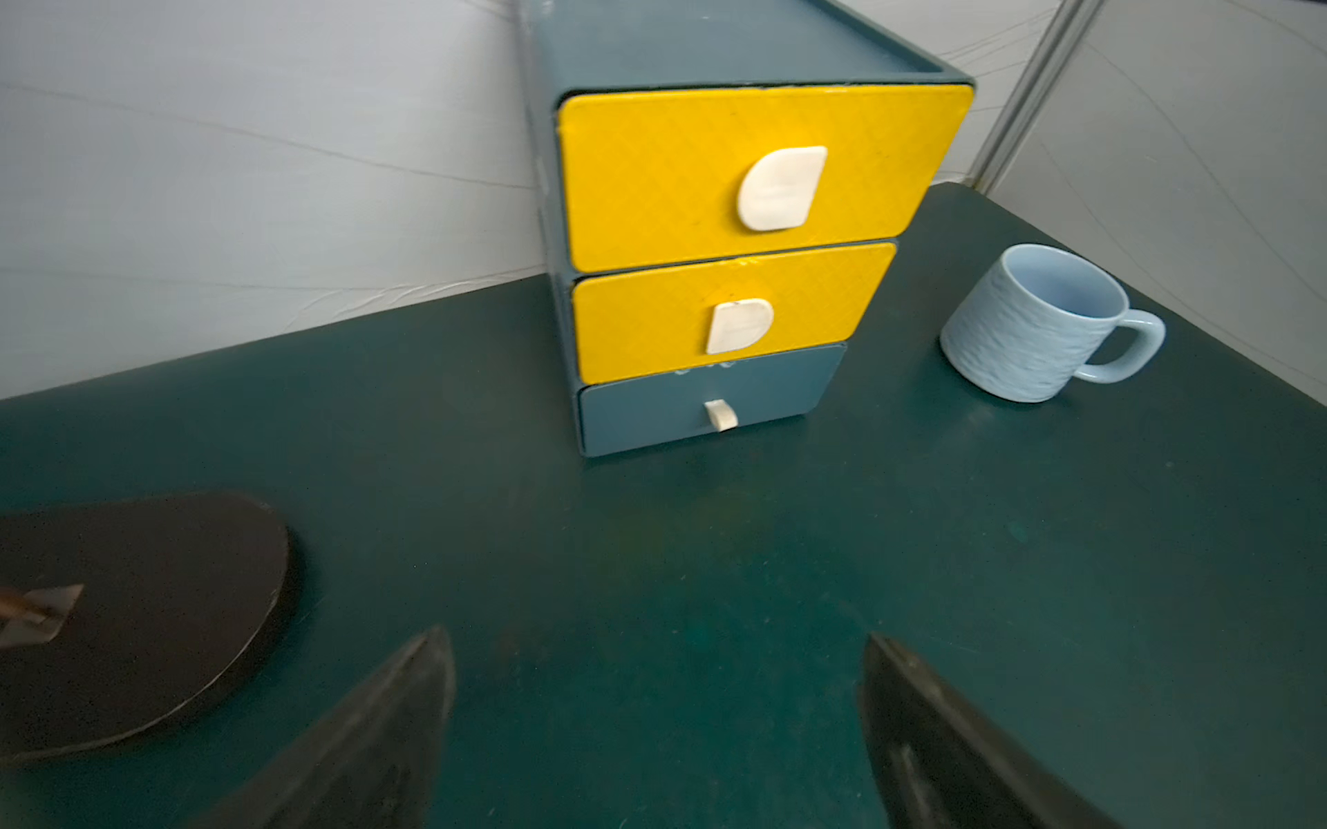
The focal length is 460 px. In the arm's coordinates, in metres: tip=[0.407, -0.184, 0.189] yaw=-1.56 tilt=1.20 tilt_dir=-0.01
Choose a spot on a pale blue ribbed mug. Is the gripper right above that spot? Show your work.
Pale blue ribbed mug: at (1043, 309)
Going straight down, the gripper lands at: (633, 769)
Error right in the picture ≈ 0.292 m
Error up in the picture ≈ 0.250 m
Picture right, in the arm's axes = (cos(yaw), sin(yaw)) = (cos(-1.56), sin(-1.56)) = (0.011, -1.000)
Picture up, in the arm's axes = (-sin(yaw), cos(yaw)) = (1.000, 0.011)
Move = error right * picture right + error up * picture up = 0.292 * (0.011, -1.000) + 0.250 * (1.000, 0.011) = (0.253, -0.289) m
Goal = tip + move = (0.407, -0.184) + (0.253, -0.289) = (0.660, -0.473) m
Length of the move = sqrt(0.253^2 + (-0.289)^2) = 0.384 m
Lined up (within 0.02 m)? 0.384 >= 0.02, so no
